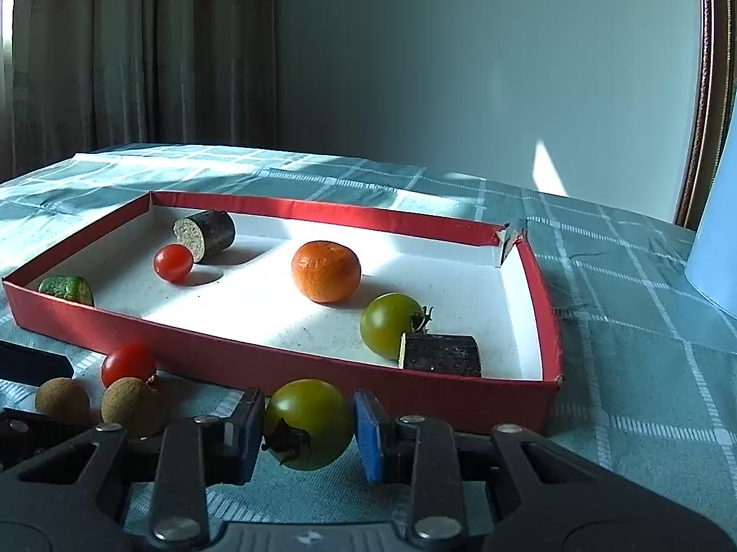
Swinging the camera left or right would put the red cherry tomato seen at 172,262 closer to the centre of view. Which is it?
1: left 2: right
-> 1: left
After turning the image a quarter turn clockwise, would the green tomato seen at 307,420 sit below or above the red cherry tomato seen at 172,262?
1: below 2: above
-> 1: below
If the green tomato seen at 307,420 is ranked as more distant from the camera than the red cherry tomato seen at 172,262, is that ranking wrong or correct?
1: wrong 2: correct
-> 1: wrong
